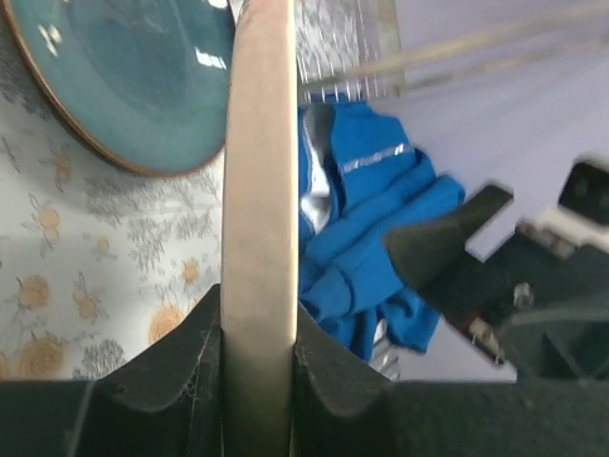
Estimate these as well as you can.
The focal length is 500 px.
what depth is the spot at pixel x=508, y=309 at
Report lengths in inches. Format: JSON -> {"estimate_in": 13.4}
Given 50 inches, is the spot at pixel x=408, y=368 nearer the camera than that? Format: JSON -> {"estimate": true}
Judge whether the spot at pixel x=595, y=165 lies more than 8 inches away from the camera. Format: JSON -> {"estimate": true}
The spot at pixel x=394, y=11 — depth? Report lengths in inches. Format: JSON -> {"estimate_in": 29.7}
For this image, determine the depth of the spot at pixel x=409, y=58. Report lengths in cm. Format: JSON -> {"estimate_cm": 36.9}
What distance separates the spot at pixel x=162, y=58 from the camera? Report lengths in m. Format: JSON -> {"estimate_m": 0.350}
